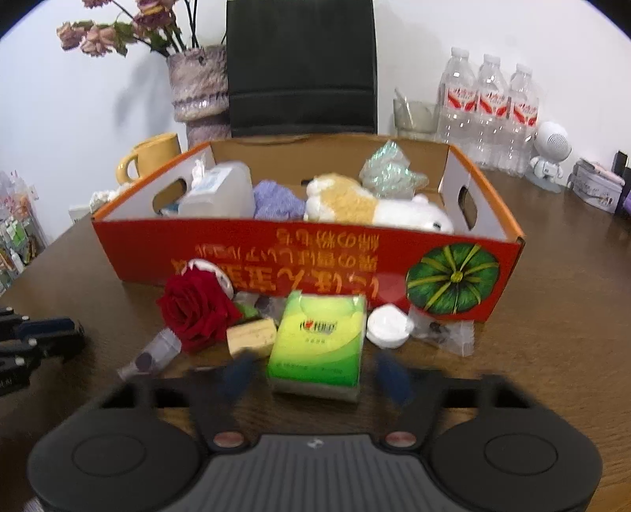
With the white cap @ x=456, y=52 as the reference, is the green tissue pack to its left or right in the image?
left
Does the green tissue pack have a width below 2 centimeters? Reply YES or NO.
NO
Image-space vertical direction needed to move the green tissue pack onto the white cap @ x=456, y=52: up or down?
up
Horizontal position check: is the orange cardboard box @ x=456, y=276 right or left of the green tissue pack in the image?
right
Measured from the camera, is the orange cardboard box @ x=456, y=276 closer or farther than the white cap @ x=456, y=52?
closer
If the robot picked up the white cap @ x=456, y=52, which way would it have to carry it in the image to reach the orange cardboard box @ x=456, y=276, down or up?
down
